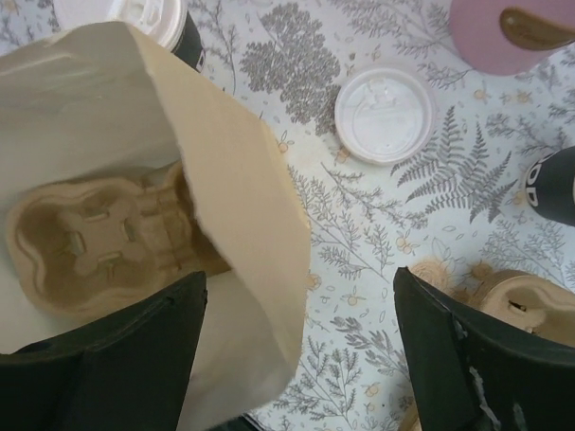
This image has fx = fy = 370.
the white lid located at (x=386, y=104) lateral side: right
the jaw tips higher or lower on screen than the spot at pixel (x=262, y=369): higher
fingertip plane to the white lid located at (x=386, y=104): 0.234 metres
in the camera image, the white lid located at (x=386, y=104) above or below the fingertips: above
